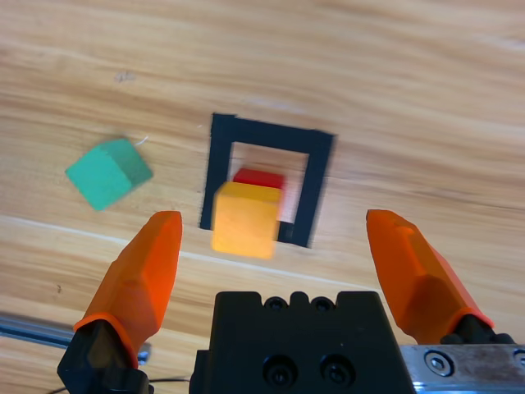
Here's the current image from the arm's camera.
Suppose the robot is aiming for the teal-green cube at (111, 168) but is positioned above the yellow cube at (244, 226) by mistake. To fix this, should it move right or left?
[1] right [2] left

[2] left

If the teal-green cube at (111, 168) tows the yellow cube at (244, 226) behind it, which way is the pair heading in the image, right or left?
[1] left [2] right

[1] left

